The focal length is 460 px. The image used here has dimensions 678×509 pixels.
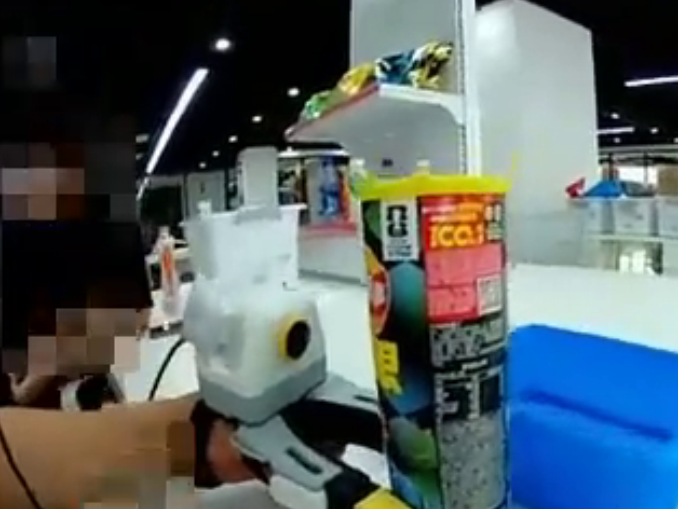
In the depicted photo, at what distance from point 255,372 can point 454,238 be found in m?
0.141

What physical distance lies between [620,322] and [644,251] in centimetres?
206.7

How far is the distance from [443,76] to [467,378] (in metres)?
1.314

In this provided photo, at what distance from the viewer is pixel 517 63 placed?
2.685 meters

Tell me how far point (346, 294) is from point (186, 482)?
0.810m

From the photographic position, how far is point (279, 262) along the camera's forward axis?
1223mm

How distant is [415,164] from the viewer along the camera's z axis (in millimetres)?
1439

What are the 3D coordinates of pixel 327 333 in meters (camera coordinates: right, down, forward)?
(-0.022, 0.133, 0.777)

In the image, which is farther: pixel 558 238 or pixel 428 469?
pixel 558 238

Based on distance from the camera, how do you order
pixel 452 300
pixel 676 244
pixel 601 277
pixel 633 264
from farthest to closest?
1. pixel 633 264
2. pixel 676 244
3. pixel 601 277
4. pixel 452 300

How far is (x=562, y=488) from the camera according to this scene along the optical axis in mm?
216

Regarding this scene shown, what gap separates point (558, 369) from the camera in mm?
388

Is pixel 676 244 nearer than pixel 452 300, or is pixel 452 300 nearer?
pixel 452 300

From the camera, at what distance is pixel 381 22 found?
5.357ft

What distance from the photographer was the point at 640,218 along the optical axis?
2.210m

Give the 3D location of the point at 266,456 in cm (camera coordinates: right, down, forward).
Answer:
(-4.4, 10.7, 23.1)

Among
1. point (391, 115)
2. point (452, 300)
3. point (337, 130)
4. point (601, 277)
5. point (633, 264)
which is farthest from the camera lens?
point (633, 264)

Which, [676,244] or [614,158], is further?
[614,158]

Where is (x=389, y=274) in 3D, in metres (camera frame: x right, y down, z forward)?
(0.021, 0.008, 0.185)

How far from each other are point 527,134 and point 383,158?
65.10 inches

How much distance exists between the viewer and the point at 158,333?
3.138 ft

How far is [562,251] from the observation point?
2136 mm

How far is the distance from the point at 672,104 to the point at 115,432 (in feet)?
21.152
